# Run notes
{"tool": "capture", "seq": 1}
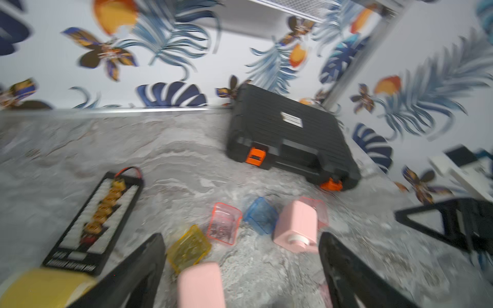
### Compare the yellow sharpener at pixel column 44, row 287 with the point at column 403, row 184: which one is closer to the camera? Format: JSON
{"answer": "yellow sharpener at pixel column 44, row 287"}

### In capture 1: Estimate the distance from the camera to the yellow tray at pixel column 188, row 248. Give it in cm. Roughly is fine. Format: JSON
{"answer_cm": 30}

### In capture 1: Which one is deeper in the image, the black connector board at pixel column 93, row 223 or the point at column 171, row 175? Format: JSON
{"answer": "point at column 171, row 175"}

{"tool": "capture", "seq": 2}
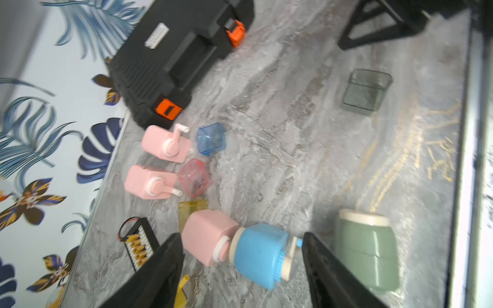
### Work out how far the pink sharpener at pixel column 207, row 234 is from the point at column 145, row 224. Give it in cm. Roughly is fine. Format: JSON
{"answer_cm": 22}

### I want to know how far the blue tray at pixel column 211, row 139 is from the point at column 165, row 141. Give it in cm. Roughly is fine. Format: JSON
{"answer_cm": 10}

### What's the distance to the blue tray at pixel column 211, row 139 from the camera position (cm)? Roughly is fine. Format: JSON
{"answer_cm": 39}

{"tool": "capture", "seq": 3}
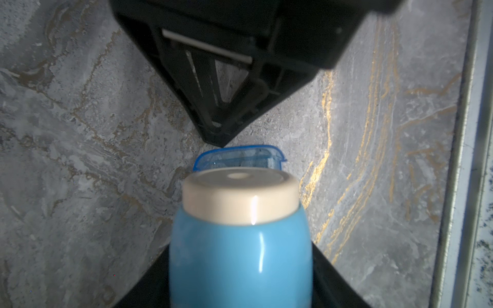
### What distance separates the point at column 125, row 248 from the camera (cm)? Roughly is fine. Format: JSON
{"answer_cm": 14}

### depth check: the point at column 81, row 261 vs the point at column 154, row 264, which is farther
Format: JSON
{"answer": "point at column 81, row 261"}

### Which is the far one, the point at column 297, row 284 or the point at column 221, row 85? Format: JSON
{"answer": "point at column 221, row 85"}

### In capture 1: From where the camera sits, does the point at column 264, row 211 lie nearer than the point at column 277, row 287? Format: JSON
{"answer": false}

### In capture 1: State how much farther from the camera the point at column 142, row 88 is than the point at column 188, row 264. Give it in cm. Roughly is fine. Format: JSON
{"answer_cm": 18}

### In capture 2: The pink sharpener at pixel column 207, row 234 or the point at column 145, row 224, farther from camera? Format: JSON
{"answer": "point at column 145, row 224"}

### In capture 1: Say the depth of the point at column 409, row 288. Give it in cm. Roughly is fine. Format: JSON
{"answer_cm": 38}

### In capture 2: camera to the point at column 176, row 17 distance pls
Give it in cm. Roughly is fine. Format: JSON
{"answer_cm": 41}

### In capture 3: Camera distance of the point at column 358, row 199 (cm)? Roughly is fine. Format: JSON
{"answer_cm": 13}

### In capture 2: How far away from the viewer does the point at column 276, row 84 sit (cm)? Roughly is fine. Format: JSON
{"answer_cm": 35}

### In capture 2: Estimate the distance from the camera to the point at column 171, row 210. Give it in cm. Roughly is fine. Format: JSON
{"answer_cm": 39}

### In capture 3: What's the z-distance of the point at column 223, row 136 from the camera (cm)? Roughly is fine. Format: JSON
{"answer_cm": 12}

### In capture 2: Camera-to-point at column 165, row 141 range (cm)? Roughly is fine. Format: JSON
{"answer_cm": 34}

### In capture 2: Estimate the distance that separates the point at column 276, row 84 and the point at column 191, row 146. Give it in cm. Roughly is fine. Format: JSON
{"answer_cm": 23}

